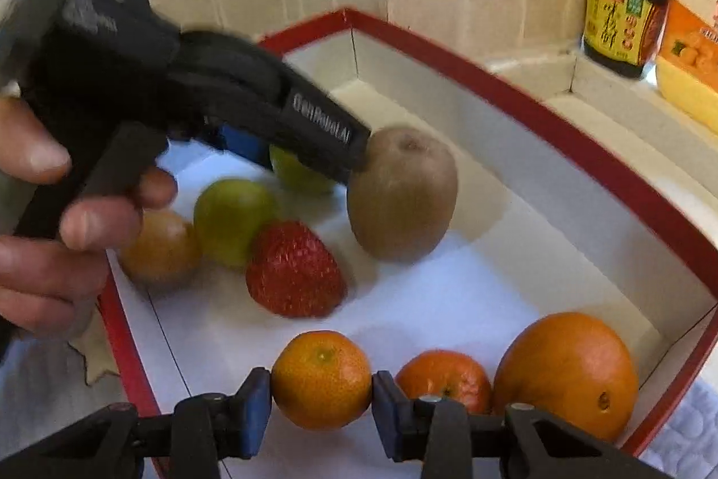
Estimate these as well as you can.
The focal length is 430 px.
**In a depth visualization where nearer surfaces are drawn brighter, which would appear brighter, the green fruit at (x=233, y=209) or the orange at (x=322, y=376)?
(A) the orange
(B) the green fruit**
(A)

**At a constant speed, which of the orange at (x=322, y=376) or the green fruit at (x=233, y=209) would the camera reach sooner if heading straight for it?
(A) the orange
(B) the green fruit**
(A)

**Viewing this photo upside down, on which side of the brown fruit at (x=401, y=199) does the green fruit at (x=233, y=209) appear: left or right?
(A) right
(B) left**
(A)

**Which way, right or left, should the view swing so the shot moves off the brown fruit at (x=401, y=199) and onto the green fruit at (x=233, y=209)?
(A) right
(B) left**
(B)

